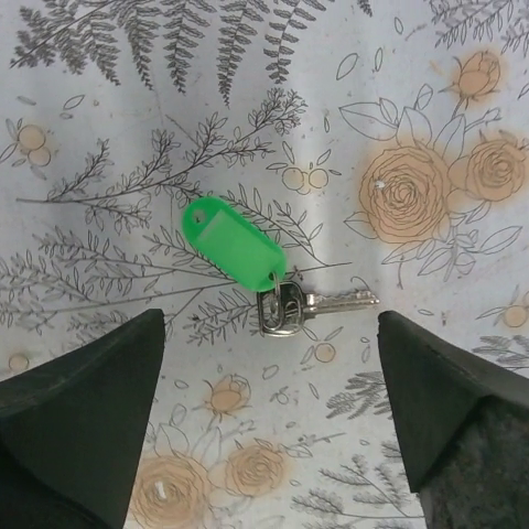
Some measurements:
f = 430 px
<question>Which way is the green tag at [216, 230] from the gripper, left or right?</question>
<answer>left</answer>
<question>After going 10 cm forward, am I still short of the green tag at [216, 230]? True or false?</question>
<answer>false</answer>
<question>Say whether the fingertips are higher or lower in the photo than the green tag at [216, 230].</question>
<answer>lower</answer>
